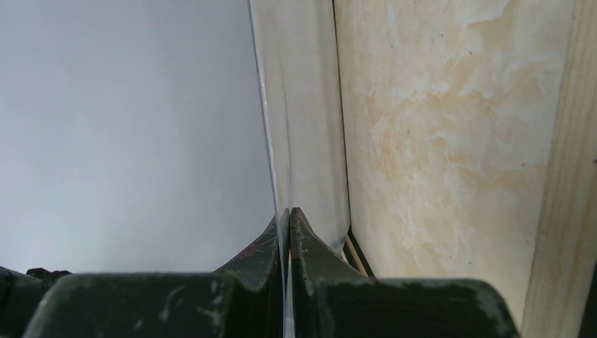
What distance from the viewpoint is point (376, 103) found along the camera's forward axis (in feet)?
0.797

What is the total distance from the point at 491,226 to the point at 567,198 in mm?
40

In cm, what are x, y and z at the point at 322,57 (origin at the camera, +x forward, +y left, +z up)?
(33.7, -2.7, 12.6)

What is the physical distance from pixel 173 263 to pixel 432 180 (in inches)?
28.62

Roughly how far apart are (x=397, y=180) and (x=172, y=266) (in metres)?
0.691

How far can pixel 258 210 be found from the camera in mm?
714

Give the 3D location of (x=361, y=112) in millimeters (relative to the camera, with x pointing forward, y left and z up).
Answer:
(288, -59, 56)

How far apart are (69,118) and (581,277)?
746mm

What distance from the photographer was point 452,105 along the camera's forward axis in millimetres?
141

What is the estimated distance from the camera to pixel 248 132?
0.637 metres

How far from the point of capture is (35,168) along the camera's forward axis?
2.042ft

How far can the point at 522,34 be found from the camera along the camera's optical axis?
0.317 ft

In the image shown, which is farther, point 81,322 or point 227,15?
point 227,15

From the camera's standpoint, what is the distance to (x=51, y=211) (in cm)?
66.4

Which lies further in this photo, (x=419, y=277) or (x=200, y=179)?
(x=200, y=179)

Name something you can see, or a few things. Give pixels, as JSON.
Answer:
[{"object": "thin clear sheet", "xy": [303, 127]}]

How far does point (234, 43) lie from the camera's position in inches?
22.40
